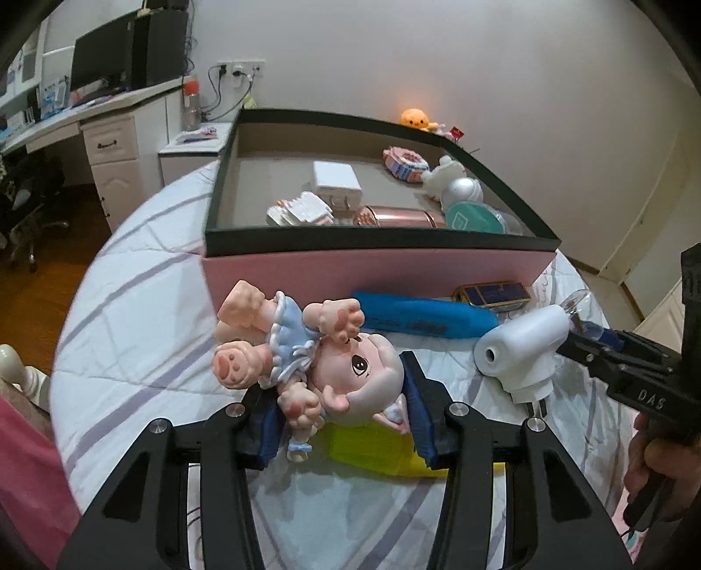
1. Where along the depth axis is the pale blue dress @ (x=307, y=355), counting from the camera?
about 8.7 cm
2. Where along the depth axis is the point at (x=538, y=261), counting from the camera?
about 19.4 cm
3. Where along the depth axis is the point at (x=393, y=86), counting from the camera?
about 102.2 cm
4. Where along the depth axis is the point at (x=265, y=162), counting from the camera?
about 26.3 cm
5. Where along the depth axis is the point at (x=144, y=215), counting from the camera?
about 17.9 cm
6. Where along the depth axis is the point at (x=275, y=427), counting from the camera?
about 7.6 cm
